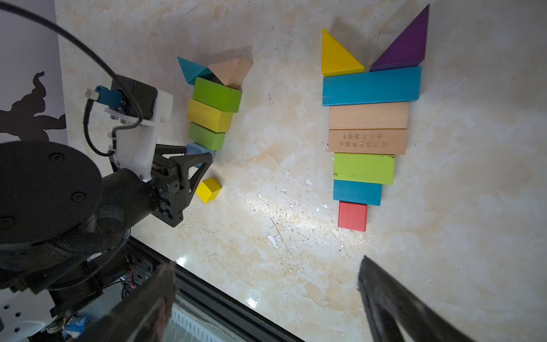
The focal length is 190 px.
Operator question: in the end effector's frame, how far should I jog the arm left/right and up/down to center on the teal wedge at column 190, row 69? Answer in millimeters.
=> 112 millimeters left / 80 millimeters up
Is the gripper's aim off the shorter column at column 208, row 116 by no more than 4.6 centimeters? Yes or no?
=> no
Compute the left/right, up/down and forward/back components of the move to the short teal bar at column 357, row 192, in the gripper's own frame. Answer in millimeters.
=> 101 millimeters right / 36 millimeters down / 123 millimeters forward
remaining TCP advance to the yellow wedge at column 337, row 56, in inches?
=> 6.2 inches
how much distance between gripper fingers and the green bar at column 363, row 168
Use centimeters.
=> 16.5 centimeters
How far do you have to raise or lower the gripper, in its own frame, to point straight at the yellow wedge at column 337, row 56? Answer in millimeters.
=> 94 millimeters up
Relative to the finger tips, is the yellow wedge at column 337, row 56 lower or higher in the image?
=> higher
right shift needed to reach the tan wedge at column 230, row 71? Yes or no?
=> no
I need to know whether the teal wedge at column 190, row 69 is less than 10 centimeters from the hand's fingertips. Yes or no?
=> no
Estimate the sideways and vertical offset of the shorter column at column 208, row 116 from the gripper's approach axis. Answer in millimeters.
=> 86 millimeters left / 25 millimeters up
